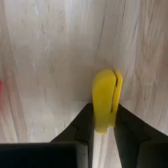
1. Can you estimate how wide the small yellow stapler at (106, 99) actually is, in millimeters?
Best guess: 16 millimeters.
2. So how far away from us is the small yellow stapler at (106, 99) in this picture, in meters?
0.092 meters from the camera.
